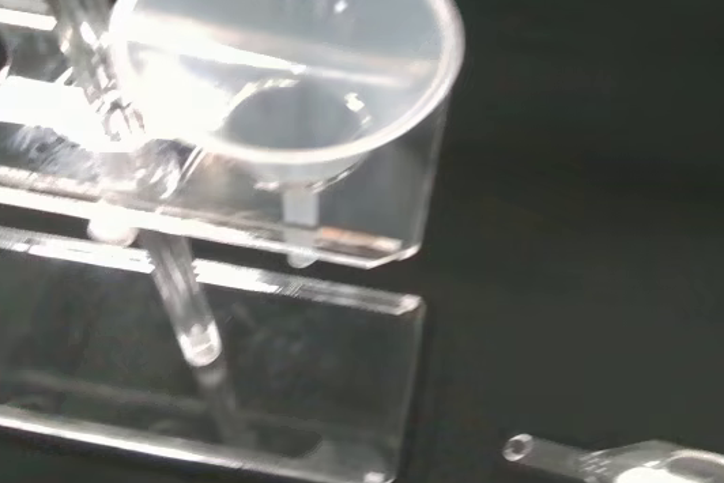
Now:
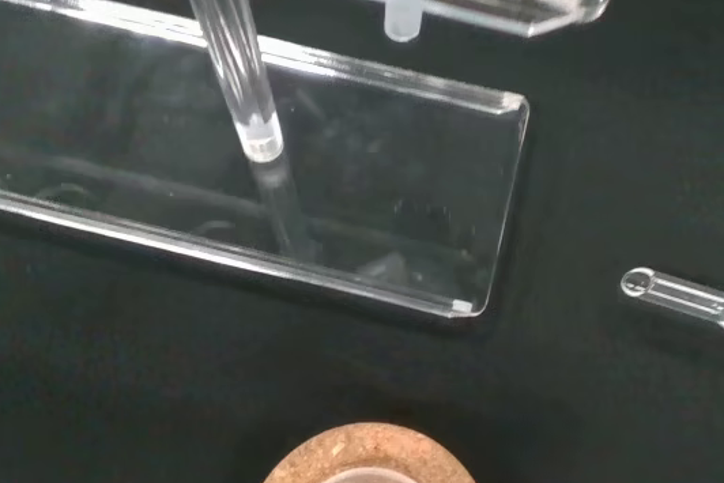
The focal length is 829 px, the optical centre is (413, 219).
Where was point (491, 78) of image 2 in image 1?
[397, 283]
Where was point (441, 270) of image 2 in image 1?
[355, 448]
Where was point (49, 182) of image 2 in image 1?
[16, 394]
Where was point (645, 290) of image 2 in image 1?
[523, 454]
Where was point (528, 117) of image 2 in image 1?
[425, 314]
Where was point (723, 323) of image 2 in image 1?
[588, 479]
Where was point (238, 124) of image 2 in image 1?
[181, 335]
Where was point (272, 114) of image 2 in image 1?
[209, 325]
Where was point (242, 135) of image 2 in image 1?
[185, 344]
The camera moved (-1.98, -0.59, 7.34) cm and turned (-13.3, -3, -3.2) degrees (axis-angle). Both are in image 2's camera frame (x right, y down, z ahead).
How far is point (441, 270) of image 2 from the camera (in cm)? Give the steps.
Match in image 1: (355, 448)
Lens distortion: small
Corrected for the turn = (355, 448) rotated by (13.3, 3, 3.2) degrees = (393, 248)
Disparity in x = 393 − 441 = -48 px
Pixels from centre = 393 − 413 = -20 px
Depth = (focal length × move right − pixels from centre × move ahead) ÷ disparity = (829 × (-1.98) − (-20) × 7.34) ÷ (-48) = (-1641.42 − (-146.8)) ÷ (-48) = -1494.62 ÷ (-48) = 31.1 cm
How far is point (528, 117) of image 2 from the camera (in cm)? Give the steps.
Match in image 1: (425, 314)
Lens distortion: small
Corrected for the turn = (425, 314) rotated by (13.3, 3, 3.2) degrees = (469, 122)
Disparity in x = 469 − 528 = -59 px
Pixels from centre = 469 − 413 = 56 px
Depth = (focal length × move right − pixels from centre × move ahead) ÷ disparity = (829 × (-1.98) − 56 × 7.34) ÷ (-59) = (-1641.42 − 411.04) ÷ (-59) = -2052.46 ÷ (-59) = 34.8 cm
